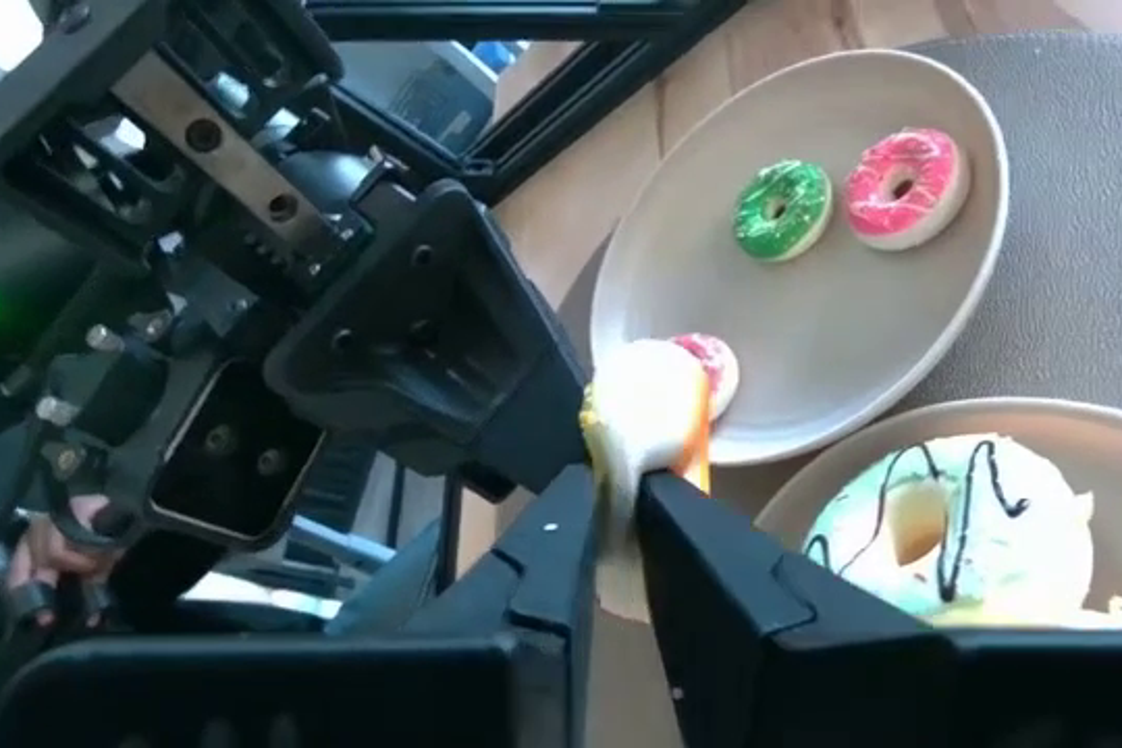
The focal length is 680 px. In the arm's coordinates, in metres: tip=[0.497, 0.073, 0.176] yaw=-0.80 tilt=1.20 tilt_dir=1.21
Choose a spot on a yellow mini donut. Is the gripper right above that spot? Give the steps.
Yellow mini donut: at (645, 399)
Spot straight below the gripper: (1014, 674)
Offset right in the picture ≈ 0.005 m, after correcting for the viewing angle (in raw pixels, the point is left of the landing spot)
Offset up in the picture ≈ 0.016 m
Picture right, in the arm's axes = (cos(yaw), sin(yaw)) = (cos(-0.80), sin(-0.80)) = (0.697, -0.717)
Picture up, in the arm's axes = (-sin(yaw), cos(yaw)) = (0.717, 0.697)
Move = offset right × picture right + offset up × picture up = 0.005 × (0.697, -0.717) + 0.016 × (0.717, 0.697) = (0.015, 0.008) m
Goal = tip + move = (0.497, 0.073) + (0.015, 0.008) = (0.512, 0.081) m
Length of the move = √(0.015² + 0.008²) = 0.017 m
Lined up (within 0.02 m)? 0.017 < 0.02, so yes
